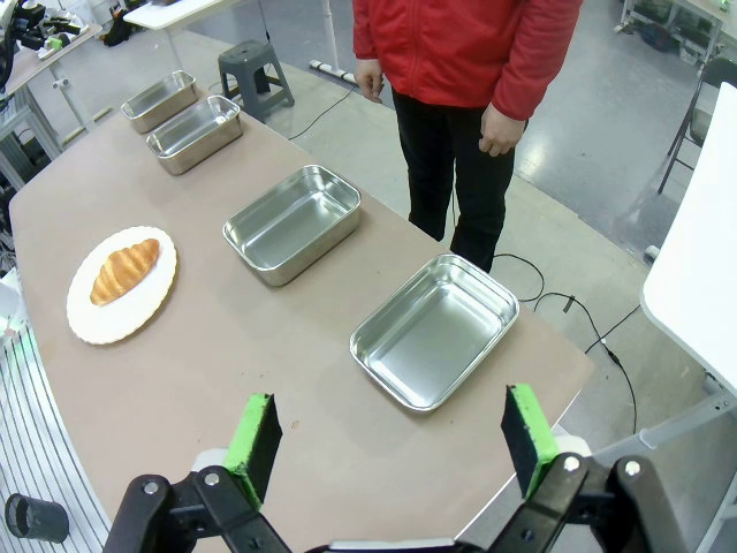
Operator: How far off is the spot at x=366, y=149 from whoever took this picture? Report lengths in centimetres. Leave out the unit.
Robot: 208.0
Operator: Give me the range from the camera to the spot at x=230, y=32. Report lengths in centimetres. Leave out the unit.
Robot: 316.1
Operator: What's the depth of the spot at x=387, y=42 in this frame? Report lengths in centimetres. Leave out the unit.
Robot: 77.2
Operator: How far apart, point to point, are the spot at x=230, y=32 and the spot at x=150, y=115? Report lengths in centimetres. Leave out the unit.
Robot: 312.0
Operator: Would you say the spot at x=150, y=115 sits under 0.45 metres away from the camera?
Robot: no
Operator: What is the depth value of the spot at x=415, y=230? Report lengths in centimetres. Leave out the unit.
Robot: 60.9
